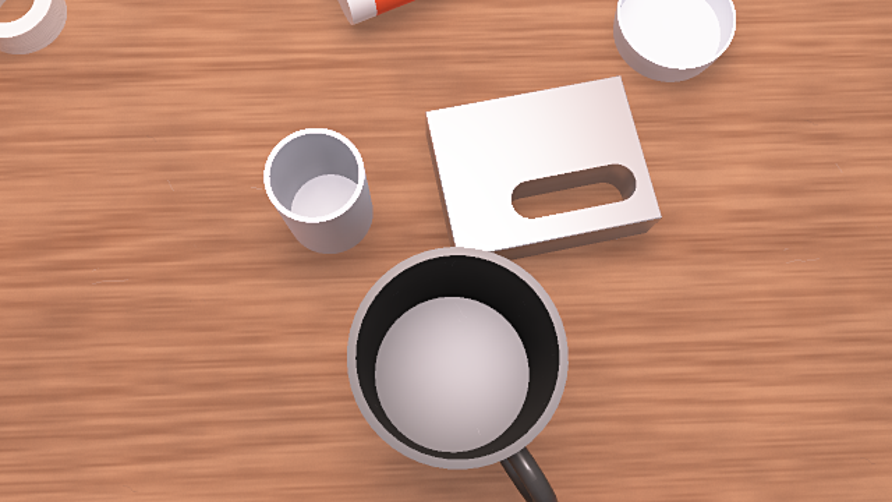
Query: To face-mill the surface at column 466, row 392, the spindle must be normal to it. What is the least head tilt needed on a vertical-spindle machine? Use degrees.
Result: roughly 0 deg
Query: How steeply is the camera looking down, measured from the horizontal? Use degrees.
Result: roughly 76 deg
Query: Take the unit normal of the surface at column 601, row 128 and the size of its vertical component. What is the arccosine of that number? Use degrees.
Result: roughly 0 deg
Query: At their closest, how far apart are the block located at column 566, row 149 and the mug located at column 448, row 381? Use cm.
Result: roughly 1.1 cm
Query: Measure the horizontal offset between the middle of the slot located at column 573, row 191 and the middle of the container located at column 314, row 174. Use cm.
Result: roughly 13.3 cm
